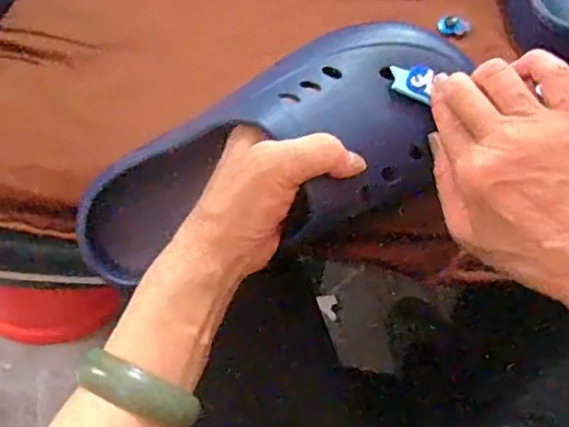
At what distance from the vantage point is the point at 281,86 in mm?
351

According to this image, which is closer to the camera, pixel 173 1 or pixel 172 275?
pixel 172 275

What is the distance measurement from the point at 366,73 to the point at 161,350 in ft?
0.634

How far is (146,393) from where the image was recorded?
0.308 metres

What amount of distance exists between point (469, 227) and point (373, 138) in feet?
0.250

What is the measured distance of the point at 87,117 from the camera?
464 millimetres

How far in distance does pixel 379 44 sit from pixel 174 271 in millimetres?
182

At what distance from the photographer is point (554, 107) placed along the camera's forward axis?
30.9 cm

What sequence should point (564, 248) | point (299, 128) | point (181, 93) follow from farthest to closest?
point (181, 93), point (299, 128), point (564, 248)

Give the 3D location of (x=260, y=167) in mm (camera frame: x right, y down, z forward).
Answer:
(-12, -23, 305)

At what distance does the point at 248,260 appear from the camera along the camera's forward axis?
33.1cm

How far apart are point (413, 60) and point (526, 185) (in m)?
0.116

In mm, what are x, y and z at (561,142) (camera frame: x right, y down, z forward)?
(133, -34, 296)

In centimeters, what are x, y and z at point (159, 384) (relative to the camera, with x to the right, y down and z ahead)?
(-6.2, 8.5, 31.0)

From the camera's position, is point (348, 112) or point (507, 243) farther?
point (348, 112)

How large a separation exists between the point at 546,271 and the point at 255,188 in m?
0.147

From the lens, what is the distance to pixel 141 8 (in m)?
0.507

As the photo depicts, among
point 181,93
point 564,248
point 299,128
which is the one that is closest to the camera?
point 564,248

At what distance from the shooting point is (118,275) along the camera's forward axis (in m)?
0.375

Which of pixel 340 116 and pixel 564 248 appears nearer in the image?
pixel 564 248

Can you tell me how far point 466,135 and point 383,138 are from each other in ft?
0.173

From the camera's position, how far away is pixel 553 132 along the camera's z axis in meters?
0.297

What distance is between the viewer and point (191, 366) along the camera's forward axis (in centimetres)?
32.0
